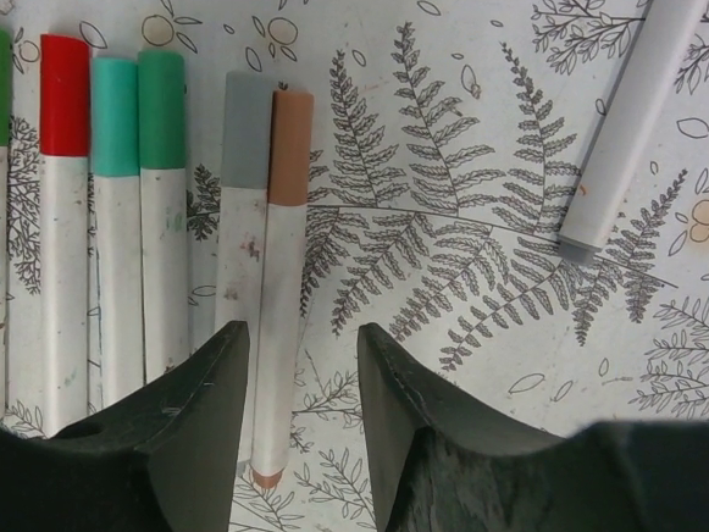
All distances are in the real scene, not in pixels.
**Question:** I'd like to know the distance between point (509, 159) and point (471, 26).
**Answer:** ~3.9 cm

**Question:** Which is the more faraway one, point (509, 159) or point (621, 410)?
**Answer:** point (621, 410)

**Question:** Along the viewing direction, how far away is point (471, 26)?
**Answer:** ~14.9 cm

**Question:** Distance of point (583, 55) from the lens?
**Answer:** ~15.5 cm

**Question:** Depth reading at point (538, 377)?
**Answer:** ~18.1 cm

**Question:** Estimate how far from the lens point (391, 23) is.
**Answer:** ~14.6 cm

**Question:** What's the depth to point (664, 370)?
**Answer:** ~18.6 cm

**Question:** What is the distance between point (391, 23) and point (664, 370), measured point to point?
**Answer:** ~14.4 cm

